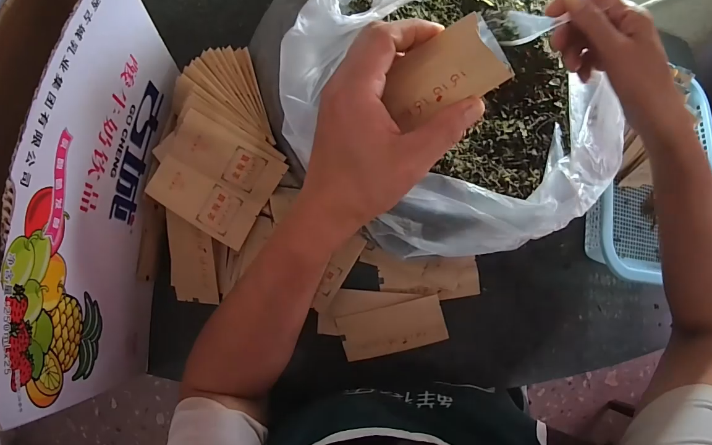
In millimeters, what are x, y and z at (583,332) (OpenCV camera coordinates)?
(288, 157, 417)

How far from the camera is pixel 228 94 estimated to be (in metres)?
0.33

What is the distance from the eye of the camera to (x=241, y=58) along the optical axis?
0.34 meters

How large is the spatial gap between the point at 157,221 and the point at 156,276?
0.223ft

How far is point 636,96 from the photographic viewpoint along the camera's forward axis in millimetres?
189

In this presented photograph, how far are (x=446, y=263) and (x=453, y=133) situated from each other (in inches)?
8.45

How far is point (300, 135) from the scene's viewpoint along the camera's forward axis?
0.881 ft

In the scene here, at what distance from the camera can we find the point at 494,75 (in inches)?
7.59

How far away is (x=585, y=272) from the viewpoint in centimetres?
42.4

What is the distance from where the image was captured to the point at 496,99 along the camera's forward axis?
324mm

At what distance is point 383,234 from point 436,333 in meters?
0.15

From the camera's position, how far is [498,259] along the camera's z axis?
16.40 inches

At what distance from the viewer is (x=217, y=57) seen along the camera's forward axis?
327mm

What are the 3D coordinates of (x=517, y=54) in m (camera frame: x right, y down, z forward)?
(0.153, -0.156, 0.311)

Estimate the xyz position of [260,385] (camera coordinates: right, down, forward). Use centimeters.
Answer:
(-8.2, 13.9, 29.3)
